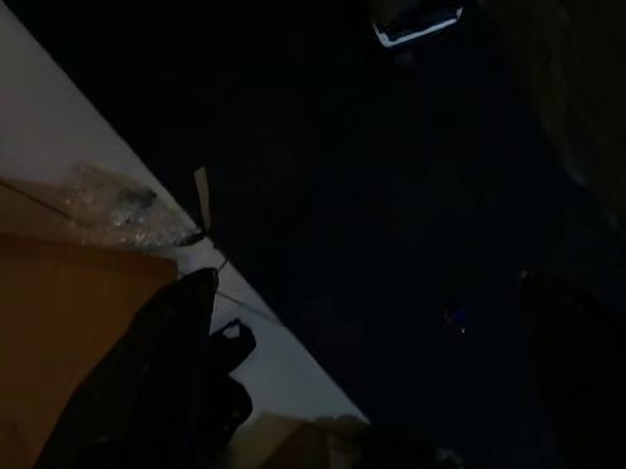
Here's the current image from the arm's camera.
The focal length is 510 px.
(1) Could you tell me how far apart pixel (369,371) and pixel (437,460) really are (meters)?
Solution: I'd say 0.239 meters.
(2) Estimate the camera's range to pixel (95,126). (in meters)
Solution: Close to 0.657 meters.
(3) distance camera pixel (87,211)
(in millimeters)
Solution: Roughly 694 millimeters.
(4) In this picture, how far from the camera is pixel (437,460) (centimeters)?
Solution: It's about 96.8 centimeters away.
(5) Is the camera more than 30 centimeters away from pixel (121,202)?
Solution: Yes
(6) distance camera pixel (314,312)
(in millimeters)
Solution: The depth is 841 millimeters.
